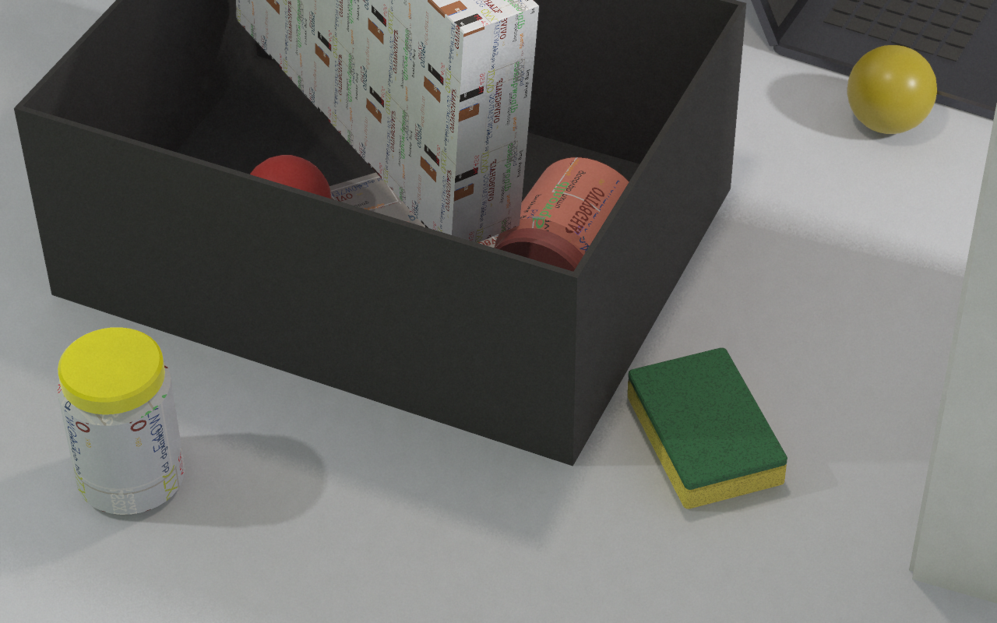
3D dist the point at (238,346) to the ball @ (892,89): 0.52m
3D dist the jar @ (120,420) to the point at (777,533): 0.42m
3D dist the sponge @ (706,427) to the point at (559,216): 0.17m
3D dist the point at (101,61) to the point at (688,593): 0.55m
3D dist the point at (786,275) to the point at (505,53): 0.32m
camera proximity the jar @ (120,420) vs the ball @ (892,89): the jar
